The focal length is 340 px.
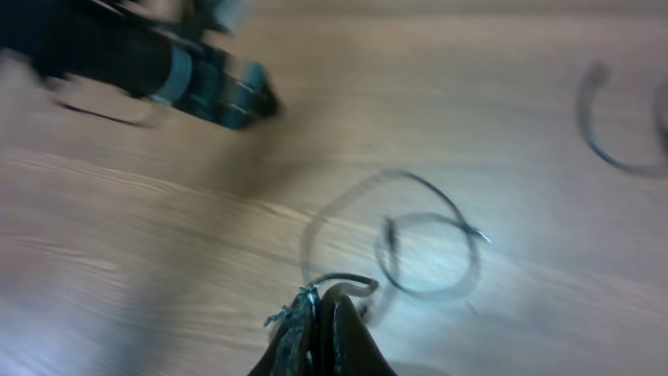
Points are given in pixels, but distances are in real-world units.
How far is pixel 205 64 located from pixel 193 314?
1.257 feet

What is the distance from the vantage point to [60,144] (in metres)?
0.734

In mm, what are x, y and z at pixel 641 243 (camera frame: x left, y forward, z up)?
(-357, 386, -66)

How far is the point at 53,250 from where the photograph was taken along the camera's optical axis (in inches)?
25.28

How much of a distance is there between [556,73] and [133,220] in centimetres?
72.5

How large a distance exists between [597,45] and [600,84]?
63 mm

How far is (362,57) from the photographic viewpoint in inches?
22.73

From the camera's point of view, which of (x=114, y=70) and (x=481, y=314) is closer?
(x=114, y=70)

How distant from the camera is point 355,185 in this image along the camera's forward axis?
0.508 metres

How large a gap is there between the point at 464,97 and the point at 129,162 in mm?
617

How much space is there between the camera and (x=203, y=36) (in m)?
0.322

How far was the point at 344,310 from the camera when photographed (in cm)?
8.0

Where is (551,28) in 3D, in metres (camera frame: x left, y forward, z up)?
(-0.328, 0.498, 0.234)

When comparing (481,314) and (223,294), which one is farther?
(223,294)

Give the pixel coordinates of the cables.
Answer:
(387, 239)

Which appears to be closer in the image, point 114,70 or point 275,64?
point 114,70

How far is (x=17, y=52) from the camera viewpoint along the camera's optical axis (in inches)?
8.07

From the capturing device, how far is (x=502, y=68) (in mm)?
500
